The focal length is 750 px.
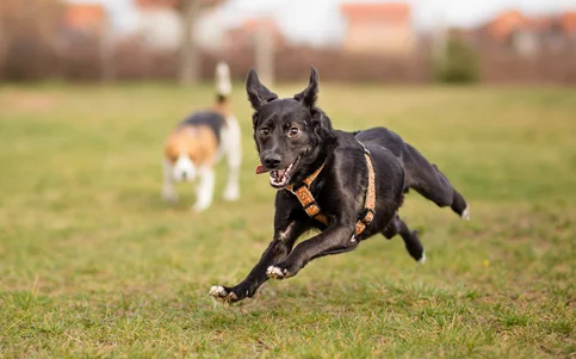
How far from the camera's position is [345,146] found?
4.85 meters

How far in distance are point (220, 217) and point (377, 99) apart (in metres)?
14.8

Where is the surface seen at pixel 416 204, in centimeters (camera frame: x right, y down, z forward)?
(172, 33, 1014)

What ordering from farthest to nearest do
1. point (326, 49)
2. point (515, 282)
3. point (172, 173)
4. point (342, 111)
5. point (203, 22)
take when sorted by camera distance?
point (203, 22), point (326, 49), point (342, 111), point (172, 173), point (515, 282)

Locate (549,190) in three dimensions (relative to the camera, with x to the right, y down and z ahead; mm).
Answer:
(3910, 160, 11416)

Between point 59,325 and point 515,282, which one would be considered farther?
point 515,282

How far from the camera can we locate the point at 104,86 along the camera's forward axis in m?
27.0

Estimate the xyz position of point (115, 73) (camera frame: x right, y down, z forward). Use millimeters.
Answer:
(-6781, -4163, 29260)

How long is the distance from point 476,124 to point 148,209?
37.8 feet

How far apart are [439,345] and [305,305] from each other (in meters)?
1.26

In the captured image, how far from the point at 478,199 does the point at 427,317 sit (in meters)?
6.05

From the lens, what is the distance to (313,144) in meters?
4.63

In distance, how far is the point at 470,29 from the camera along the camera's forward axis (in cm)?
4172

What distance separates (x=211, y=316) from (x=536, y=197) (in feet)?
23.3

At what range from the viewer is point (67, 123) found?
18482mm

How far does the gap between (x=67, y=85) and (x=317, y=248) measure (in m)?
24.7

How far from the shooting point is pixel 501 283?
5814mm

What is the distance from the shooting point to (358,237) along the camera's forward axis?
4.94 m

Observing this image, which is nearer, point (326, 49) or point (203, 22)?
point (326, 49)

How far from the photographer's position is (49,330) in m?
4.58

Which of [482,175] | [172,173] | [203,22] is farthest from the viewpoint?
[203,22]

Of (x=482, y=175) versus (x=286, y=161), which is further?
(x=482, y=175)

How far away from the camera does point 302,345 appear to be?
417 cm
